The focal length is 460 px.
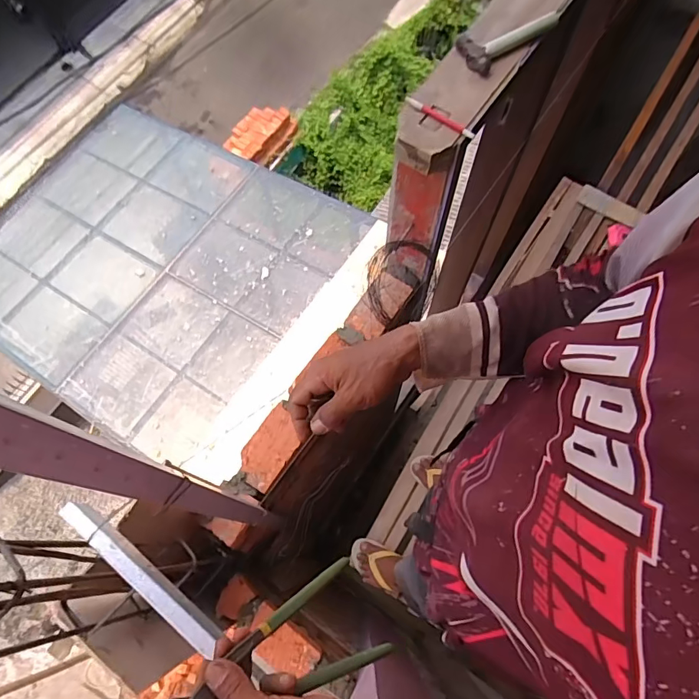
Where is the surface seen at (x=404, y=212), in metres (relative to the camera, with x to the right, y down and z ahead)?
(0.132, -0.319, 1.136)

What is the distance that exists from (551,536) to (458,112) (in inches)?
35.66

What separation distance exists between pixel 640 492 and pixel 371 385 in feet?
0.859

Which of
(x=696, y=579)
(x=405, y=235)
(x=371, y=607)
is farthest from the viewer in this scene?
(x=371, y=607)

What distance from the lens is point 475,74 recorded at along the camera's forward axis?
959 millimetres

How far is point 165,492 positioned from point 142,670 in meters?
0.490

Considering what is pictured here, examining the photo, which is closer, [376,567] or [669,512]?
[669,512]

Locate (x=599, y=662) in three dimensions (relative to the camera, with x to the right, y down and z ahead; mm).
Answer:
(113, 142, 197)

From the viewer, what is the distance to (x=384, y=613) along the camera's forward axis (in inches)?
95.89

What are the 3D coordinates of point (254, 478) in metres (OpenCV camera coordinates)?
(-0.223, 0.310, 1.075)

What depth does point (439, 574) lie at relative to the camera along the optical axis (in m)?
0.441

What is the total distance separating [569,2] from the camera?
1.169 m

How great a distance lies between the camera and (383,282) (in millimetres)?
1291

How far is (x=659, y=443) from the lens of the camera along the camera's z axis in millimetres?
195

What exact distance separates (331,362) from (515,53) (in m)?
0.879

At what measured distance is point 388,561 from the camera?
4.417ft

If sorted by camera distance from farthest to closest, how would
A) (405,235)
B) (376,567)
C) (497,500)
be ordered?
(376,567)
(405,235)
(497,500)

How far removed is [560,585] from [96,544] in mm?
456

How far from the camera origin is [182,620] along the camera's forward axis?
445 mm

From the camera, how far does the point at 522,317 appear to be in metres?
0.446

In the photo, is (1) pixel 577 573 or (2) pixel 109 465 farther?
(2) pixel 109 465

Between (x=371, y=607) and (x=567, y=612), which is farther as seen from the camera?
(x=371, y=607)

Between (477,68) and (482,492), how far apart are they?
90.3 centimetres
